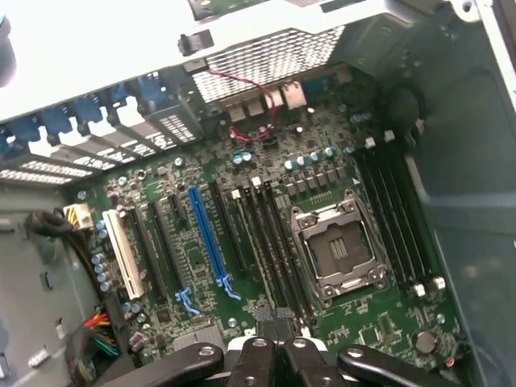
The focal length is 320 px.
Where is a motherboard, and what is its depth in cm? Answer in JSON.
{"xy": [222, 231], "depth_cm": 31.4}
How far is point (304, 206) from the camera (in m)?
0.316
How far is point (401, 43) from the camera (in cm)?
21.6
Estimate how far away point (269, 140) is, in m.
0.306
